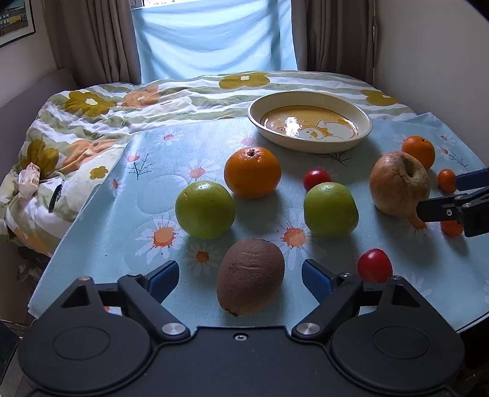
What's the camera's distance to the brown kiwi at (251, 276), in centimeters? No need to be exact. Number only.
16

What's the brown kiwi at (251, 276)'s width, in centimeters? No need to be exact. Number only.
5

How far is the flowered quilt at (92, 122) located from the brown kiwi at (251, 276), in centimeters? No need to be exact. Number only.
116

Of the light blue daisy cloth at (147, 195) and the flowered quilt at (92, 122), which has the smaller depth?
light blue daisy cloth

